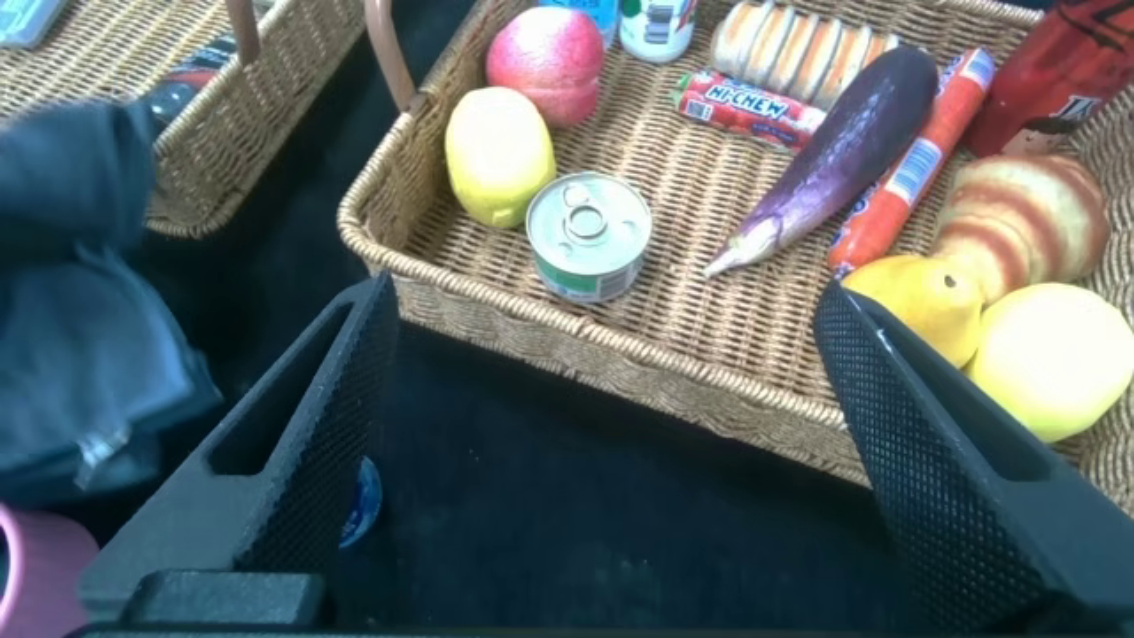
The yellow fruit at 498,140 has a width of 5.8 cm.
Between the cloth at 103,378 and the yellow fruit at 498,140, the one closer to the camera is the cloth.
